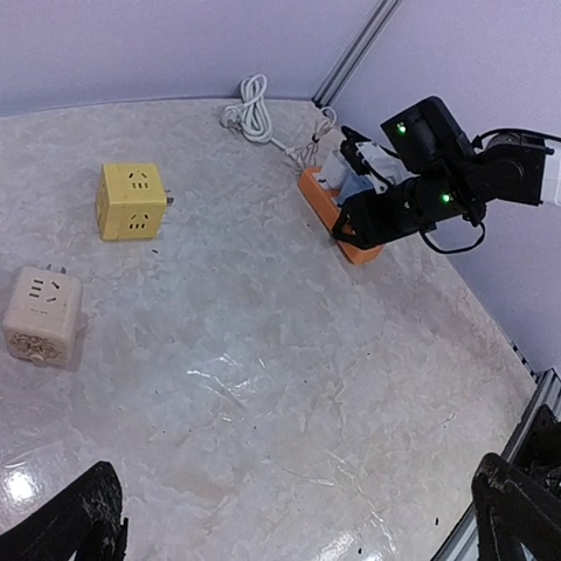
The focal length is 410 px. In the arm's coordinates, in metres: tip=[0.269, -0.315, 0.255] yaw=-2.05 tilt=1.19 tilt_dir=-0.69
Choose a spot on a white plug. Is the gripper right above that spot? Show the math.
White plug: pixel (41, 316)
Where the gripper would land: (147, 531)
Error right in the picture ≈ -0.111 m
Error up in the picture ≈ 0.129 m
Picture right, in the arm's axes = (cos(yaw), sin(yaw)) = (cos(-2.05), sin(-2.05)) = (-0.461, -0.887)
Picture up, in the arm's axes = (-sin(yaw), cos(yaw)) = (0.887, -0.461)
Move = error right × picture right + error up × picture up = -0.111 × (-0.461, -0.887) + 0.129 × (0.887, -0.461) = (0.166, 0.039) m
Goal = tip + move = (0.269, -0.315) + (0.166, 0.039) = (0.435, -0.276) m
Distance to move = √(0.166² + 0.039²) = 0.171 m
Lined up (within 0.02 m)? 0.171 ≥ 0.02, so no
